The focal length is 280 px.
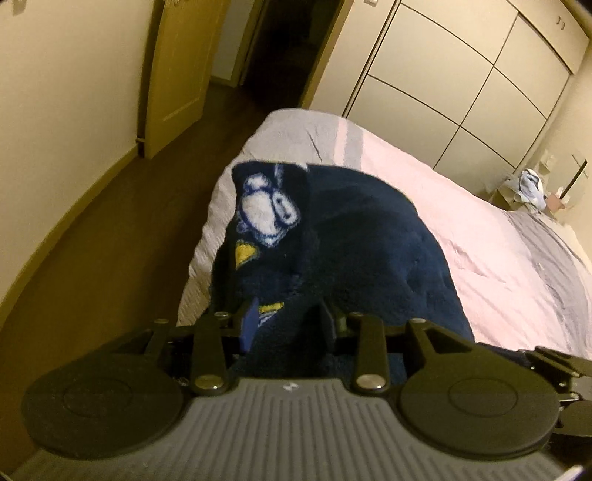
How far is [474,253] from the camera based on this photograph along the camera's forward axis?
742mm

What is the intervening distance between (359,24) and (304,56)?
1.349 metres

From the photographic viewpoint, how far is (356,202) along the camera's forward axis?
224 millimetres

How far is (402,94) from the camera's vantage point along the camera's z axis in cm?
168.0

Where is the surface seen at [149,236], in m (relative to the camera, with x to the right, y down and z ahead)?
(-0.625, -0.029, 1.073)

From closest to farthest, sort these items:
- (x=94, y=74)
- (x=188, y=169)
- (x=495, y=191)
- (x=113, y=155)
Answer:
(x=94, y=74) < (x=113, y=155) < (x=188, y=169) < (x=495, y=191)

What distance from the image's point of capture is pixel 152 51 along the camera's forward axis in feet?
3.310

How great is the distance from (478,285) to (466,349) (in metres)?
0.753

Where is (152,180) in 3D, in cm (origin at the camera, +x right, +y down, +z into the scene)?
(-74.9, -33.9, 129.5)

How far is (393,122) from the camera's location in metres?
1.842

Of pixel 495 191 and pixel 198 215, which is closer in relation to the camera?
pixel 198 215

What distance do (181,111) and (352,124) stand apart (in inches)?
46.28

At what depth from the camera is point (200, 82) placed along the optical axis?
1.598 metres

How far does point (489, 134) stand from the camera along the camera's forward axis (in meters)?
1.735

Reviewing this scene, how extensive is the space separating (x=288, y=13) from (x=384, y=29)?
4.935 ft

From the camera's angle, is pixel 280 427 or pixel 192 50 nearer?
pixel 280 427

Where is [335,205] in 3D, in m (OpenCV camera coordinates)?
(0.034, -0.031, 0.220)

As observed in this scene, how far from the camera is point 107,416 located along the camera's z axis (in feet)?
0.139

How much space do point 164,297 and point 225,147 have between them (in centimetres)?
113.8

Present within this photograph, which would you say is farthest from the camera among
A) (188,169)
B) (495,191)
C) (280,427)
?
(495,191)

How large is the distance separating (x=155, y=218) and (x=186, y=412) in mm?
1268

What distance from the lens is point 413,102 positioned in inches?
66.94
